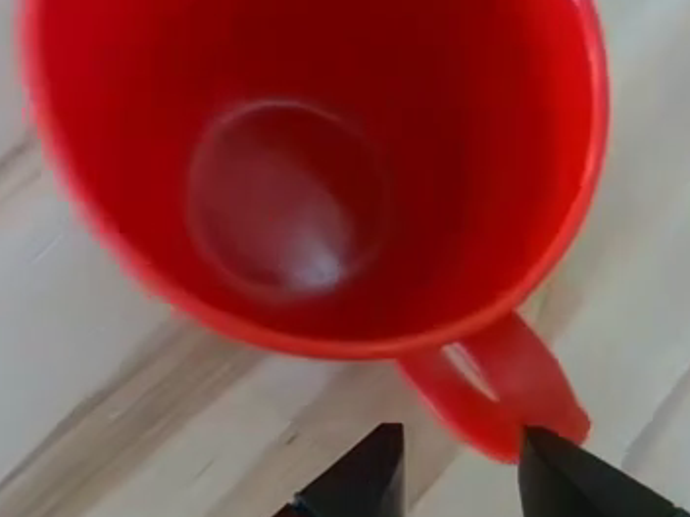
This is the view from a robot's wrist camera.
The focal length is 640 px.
Q: Depth estimate for the red mug near [326, 140], please.
Options: 3 inches | 4 inches | 10 inches | 7 inches
A: 7 inches
Q: The red mug near [326, 140], relative to the gripper: left side or right side?
Options: right | left
A: left
Q: Which direction, up or down in its own view, must the hand go to point right at the handle near [508, 353]?
Options: up | down
A: up
